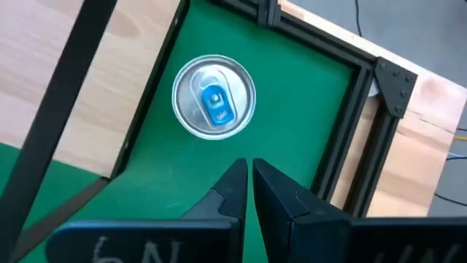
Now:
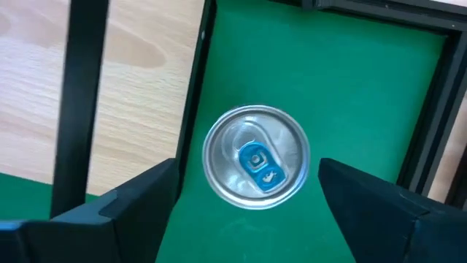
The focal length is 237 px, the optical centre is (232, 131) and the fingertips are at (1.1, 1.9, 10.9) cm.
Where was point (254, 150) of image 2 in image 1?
[216, 90]
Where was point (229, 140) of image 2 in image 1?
[197, 79]
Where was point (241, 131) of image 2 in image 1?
[208, 74]
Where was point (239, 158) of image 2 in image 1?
[202, 94]
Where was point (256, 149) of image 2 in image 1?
[217, 90]
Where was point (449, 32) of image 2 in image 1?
[354, 66]
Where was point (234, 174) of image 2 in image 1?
[194, 108]
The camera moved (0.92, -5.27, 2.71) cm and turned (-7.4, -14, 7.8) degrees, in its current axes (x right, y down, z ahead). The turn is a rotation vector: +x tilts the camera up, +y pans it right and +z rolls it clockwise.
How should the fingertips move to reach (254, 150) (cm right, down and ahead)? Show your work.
Match in image 1: (216, 90)
Lens distortion: small
Corrected for the turn = (216, 90) rotated by (7.4, 14, -7.8) degrees = (267, 56)
Disparity in y = 56 - 150 = -94 px
Pixels from centre = 56 - 131 = -75 px
Depth = (focal length * move down - pixels from centre * move ahead) / disparity = (237 * (-5.27) - (-75) * 2.71) / (-94) = (-1248.99 - (-203.25)) / (-94) = -1045.74 / (-94) = 11.1 cm
Right of the camera = (x - centre x) * depth / focal length = (254 - 232) * 11.1 / 237 = 1.0 cm
Down from the camera = (y - centre y) * depth / focal length = (150 - 131) * 11.1 / 237 = 0.9 cm
Offset = (right, down, depth) - fingertips = (1.0, 0.9, 11.1) - (1.1, 1.9, 10.9) = (-0.1, -1.0, 0.2) cm
Between the fingers? maybe
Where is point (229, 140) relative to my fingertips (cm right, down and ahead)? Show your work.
Match in image 1: (197, 79)
Lens distortion: small
Corrected for the turn = (197, 79) rotated by (7.4, 14, -7.8) degrees = (246, 48)
Disparity in y = 48 - 140 = -92 px
Pixels from centre = 48 - 131 = -83 px
Depth = (focal length * move down - pixels from centre * move ahead) / disparity = (237 * (-5.27) - (-83) * 2.71) / (-92) = (-1248.99 - (-224.93)) / (-92) = -1024.06 / (-92) = 11.1 cm
Right of the camera = (x - centre x) * depth / focal length = (229 - 232) * 11.1 / 237 = -0.1 cm
Down from the camera = (y - centre y) * depth / focal length = (140 - 131) * 11.1 / 237 = 0.4 cm
Offset = (right, down, depth) - fingertips = (-0.1, 0.4, 11.1) - (1.1, 1.9, 10.9) = (-1.2, -1.5, 0.2) cm
Between the fingers? maybe
